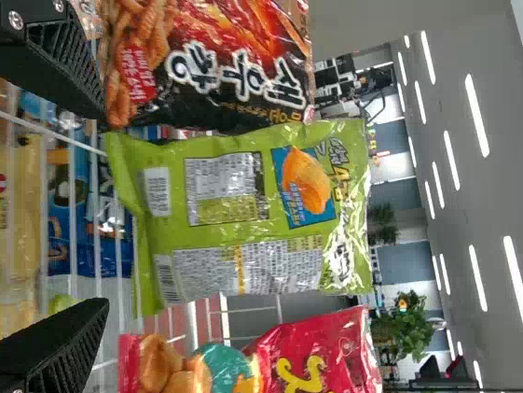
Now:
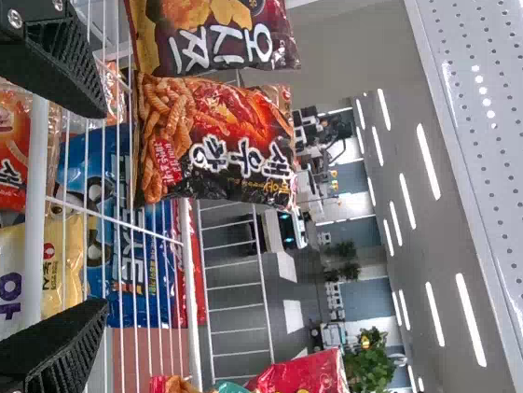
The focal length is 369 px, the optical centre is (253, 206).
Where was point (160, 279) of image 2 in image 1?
hidden
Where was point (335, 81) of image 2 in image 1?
[372, 23]
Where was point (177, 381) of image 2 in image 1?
[155, 341]
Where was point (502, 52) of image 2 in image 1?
out of view
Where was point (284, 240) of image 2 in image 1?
hidden
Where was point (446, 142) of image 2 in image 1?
[520, 29]
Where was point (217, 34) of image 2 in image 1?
out of view
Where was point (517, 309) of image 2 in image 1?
out of view
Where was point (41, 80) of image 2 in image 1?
on the gripper
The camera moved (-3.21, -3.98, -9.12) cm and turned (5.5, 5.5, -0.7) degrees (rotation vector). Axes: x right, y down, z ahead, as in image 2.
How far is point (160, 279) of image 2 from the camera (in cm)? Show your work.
Same point in image 1: hidden, so can't triangulate
Depth by eye: about 47.8 cm
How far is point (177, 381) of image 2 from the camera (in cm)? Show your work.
Same point in image 1: (155, 341)
Lens distortion: small
Without the rotation = (155, 341) rotated by (-5.5, -5.5, 0.7) degrees = (109, 386)
Disparity in x = 109 - 177 = -68 px
Pixels from centre = 109 - 253 = -144 px
Depth = (focal length * move right - pixels from centre * move ahead) / disparity = (369 * (-3.21) - (-144) * (-9.12)) / (-68) = (-1184.49 - 1313.28) / (-68) = -2497.77 / (-68) = 36.7 cm
